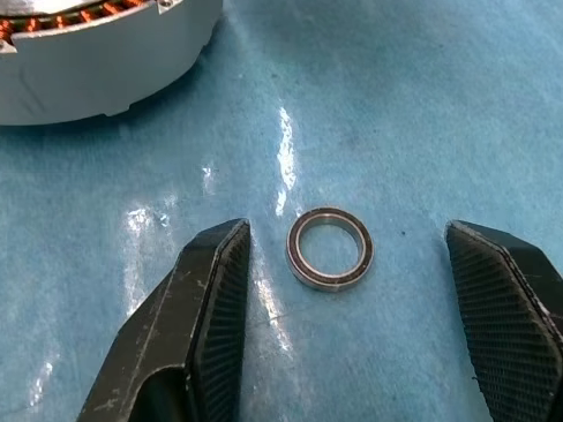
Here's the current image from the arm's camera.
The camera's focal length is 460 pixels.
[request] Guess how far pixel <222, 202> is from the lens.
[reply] Roughly 4.4 inches
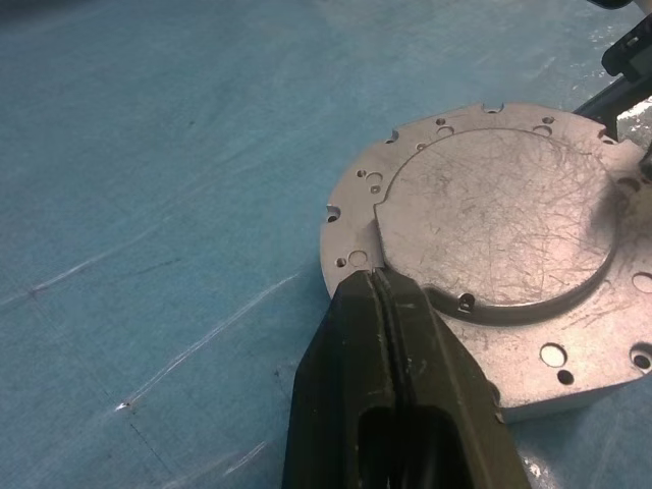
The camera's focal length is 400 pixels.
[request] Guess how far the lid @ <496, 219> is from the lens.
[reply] Roughly 4.2 inches
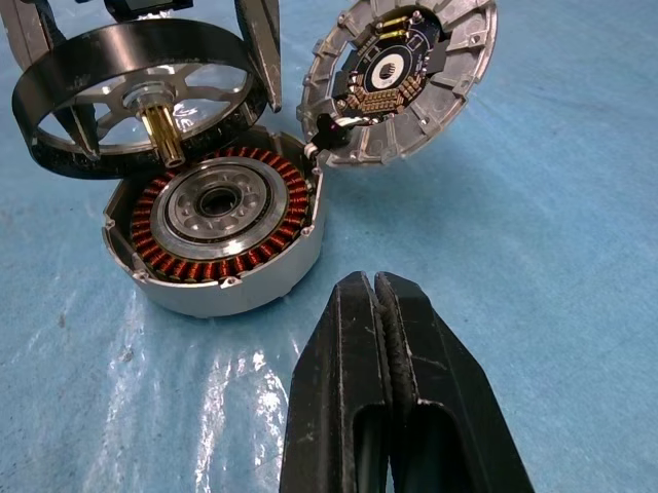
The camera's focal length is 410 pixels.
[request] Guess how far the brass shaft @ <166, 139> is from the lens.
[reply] Roughly 6.5 inches
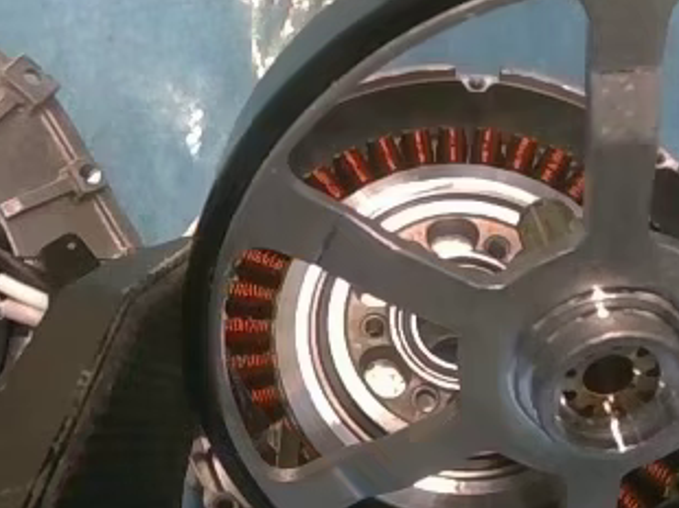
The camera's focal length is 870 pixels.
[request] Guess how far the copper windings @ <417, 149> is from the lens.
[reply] Roughly 5.8 inches
